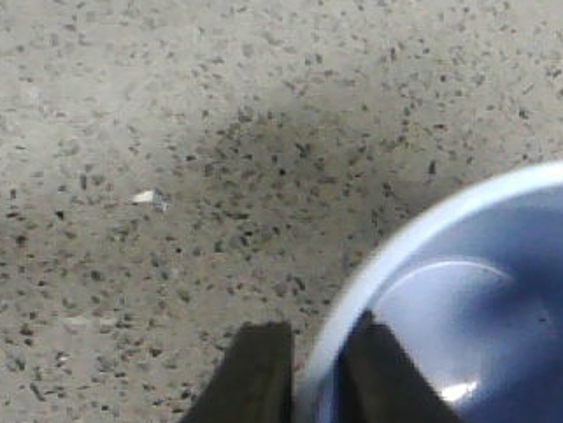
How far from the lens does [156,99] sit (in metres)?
0.213

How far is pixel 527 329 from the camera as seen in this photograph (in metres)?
0.186

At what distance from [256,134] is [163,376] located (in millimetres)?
63

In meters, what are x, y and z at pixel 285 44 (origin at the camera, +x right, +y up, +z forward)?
(0.001, 0.043, 0.219)

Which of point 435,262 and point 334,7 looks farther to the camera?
point 334,7

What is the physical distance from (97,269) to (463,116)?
0.330ft

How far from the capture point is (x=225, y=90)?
216 millimetres

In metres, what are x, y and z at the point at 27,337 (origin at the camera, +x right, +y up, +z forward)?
(-0.059, -0.029, 0.204)

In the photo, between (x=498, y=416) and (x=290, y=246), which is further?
(x=290, y=246)

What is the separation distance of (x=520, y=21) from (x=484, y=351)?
9.3cm

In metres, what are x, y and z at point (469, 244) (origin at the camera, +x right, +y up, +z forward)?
(0.038, -0.007, 0.171)

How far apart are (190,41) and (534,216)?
10.4 cm

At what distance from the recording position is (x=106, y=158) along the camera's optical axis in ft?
0.689

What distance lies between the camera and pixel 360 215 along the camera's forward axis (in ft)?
0.711

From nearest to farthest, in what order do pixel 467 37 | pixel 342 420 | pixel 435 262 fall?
1. pixel 342 420
2. pixel 435 262
3. pixel 467 37

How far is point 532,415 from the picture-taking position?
18.4 centimetres

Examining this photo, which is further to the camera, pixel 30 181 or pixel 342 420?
pixel 30 181

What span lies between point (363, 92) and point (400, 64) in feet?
0.042

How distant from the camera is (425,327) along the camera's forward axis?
0.186 metres

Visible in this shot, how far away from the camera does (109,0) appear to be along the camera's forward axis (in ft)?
0.703

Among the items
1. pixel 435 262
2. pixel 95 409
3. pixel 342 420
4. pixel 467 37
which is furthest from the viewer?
pixel 467 37

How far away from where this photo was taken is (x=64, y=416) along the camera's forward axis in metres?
0.203

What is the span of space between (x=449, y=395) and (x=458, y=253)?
0.033 metres
